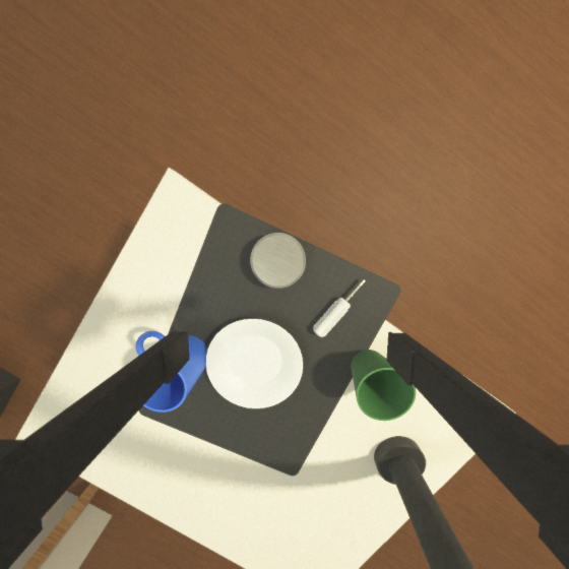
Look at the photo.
est. distance the screwdriver located at <334, 314> to the point at <531, 338> (cm) ... 129
farther one between the point at <80, 180> and the cup located at <380, 387> ... point at <80, 180>
Euclidean the can located at <277, 260>–the plate located at <254, 363> (cm) ... 19
farther object (the mug located at <189, 375> | the plate located at <254, 363>) ... plate
deeper object, the point at <494, 178> vs the can located at <277, 260> ... point at <494, 178>
